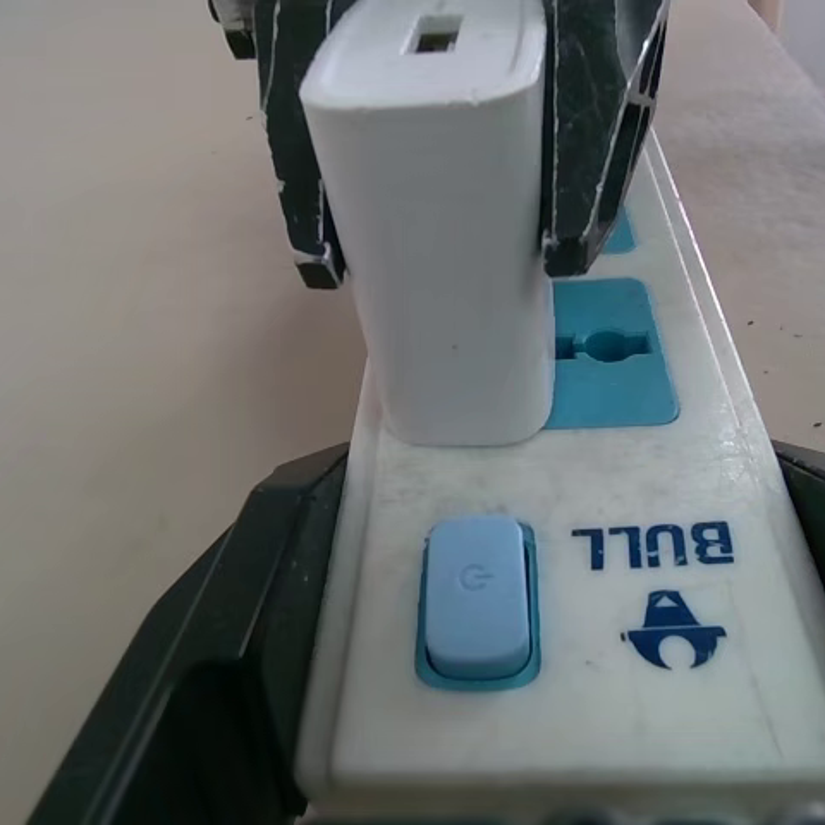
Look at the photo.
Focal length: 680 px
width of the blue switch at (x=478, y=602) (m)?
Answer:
0.011m
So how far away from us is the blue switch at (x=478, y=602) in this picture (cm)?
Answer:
7.4cm
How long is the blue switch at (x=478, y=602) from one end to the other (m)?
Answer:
0.019m
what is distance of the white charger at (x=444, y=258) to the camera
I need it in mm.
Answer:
69mm
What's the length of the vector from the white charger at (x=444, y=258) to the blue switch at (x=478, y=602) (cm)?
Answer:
3.7cm
